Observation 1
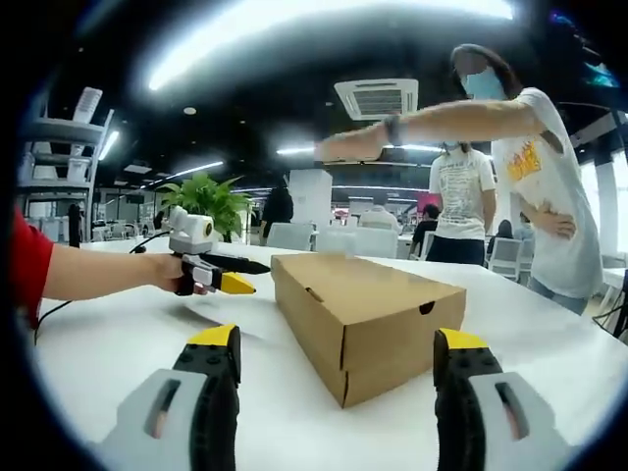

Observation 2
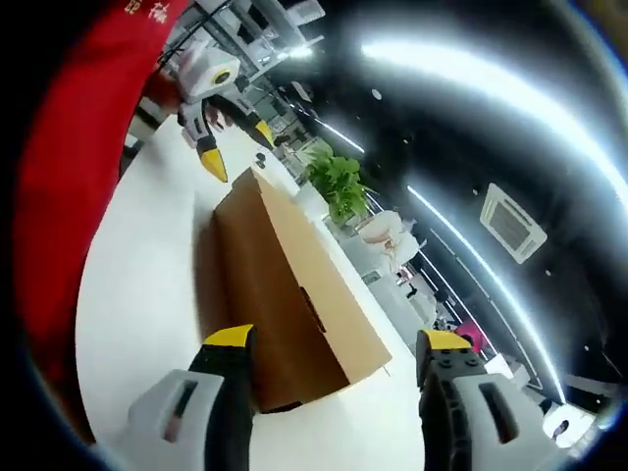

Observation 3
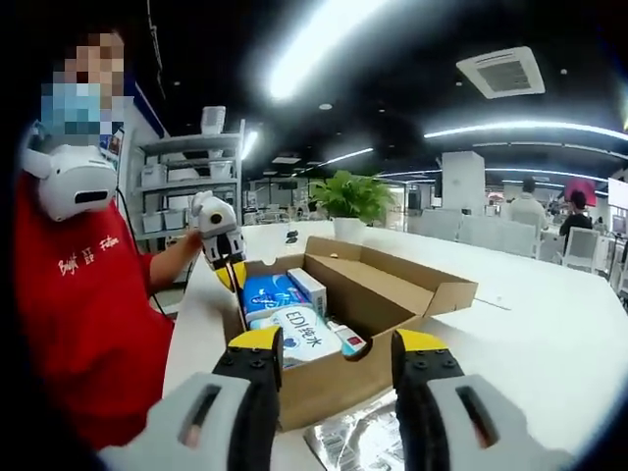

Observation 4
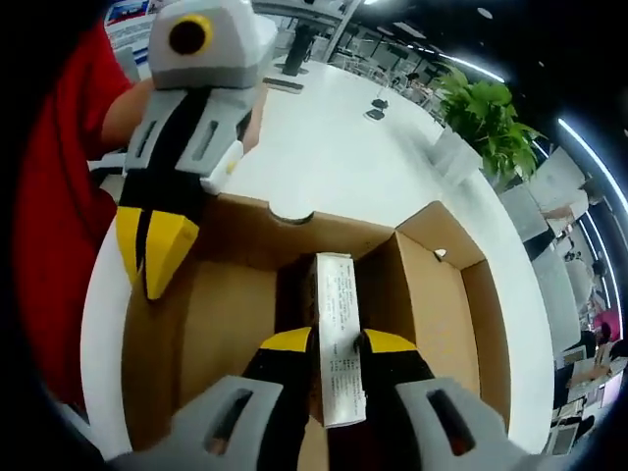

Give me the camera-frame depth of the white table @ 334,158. 1.1 ft
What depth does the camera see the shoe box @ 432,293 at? 0.5 ft
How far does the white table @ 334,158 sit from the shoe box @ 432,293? 0.9 ft
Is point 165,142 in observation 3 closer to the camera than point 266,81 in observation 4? no
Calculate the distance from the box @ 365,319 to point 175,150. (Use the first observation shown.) 16.0 ft
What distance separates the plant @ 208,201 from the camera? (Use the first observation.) 2.0 ft
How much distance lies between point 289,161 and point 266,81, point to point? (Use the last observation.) 1.3 ft
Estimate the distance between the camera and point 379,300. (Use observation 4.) 0.5 ft
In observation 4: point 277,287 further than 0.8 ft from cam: no
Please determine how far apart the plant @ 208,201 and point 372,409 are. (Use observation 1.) 2.3 ft
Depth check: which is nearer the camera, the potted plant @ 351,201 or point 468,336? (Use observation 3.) point 468,336
